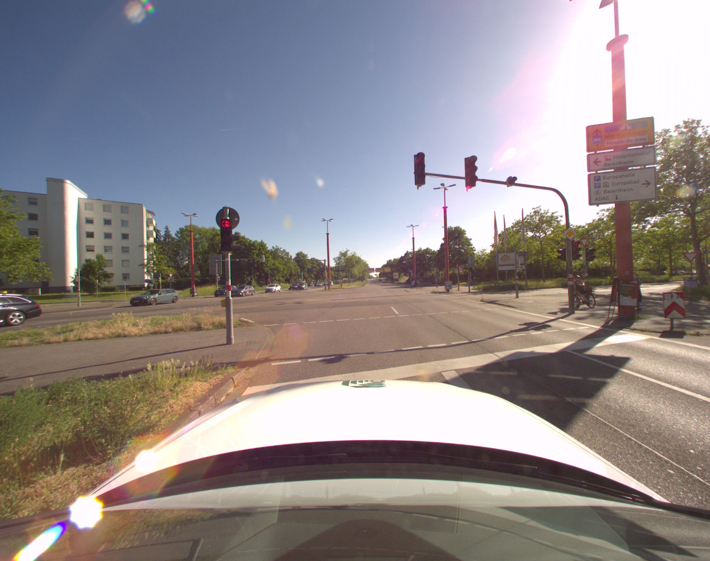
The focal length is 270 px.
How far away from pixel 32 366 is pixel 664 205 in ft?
122

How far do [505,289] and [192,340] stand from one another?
3179 cm

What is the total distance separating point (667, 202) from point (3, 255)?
72.2 m

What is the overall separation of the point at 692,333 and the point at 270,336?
11472 mm

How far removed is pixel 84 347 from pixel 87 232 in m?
66.2

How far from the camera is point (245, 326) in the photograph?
9.72 metres

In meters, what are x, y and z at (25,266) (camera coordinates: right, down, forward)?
(-44.79, -1.61, 35.56)

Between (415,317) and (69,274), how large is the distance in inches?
2627

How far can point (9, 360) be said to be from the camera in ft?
19.5

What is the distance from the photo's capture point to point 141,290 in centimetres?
5287

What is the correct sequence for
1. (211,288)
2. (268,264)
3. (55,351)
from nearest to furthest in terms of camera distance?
(55,351), (211,288), (268,264)

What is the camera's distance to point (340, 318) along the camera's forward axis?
1131 centimetres

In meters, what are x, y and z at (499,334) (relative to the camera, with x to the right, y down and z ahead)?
(3.87, 1.51, 7.36)

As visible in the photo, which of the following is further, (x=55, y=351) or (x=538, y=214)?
(x=538, y=214)

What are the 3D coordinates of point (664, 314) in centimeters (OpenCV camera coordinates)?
(896, 104, 782)

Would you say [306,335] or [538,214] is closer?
[306,335]

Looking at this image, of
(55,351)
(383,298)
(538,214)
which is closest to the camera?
(55,351)

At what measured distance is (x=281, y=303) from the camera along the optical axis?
62.6 ft

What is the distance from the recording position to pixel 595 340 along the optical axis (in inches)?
251

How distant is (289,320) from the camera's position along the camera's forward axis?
11.0 m

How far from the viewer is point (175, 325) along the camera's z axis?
9.32m

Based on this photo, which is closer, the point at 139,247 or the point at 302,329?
the point at 302,329

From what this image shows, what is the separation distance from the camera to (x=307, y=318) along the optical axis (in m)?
11.3
